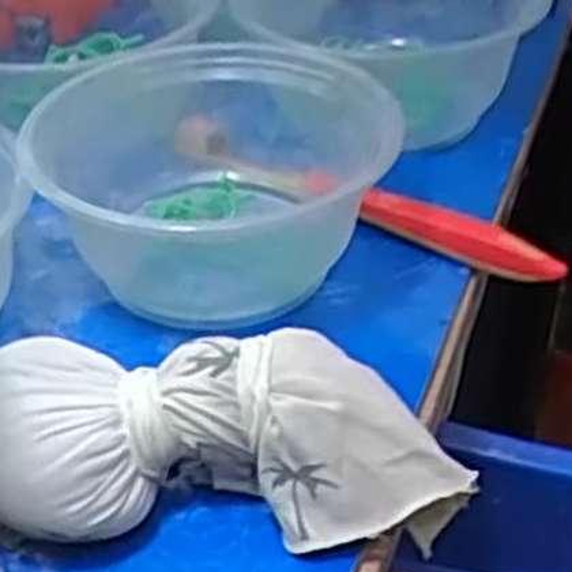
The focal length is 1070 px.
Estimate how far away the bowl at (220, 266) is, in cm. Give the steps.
Edge pixels: (17, 151), (401, 151)
True span ~ 14.7 cm
Apparent span = 401 - 17 = 384 px
Distance from the camera = focal length * true span / apparent span = 1070 * 14.7 / 384 = 41.0 cm
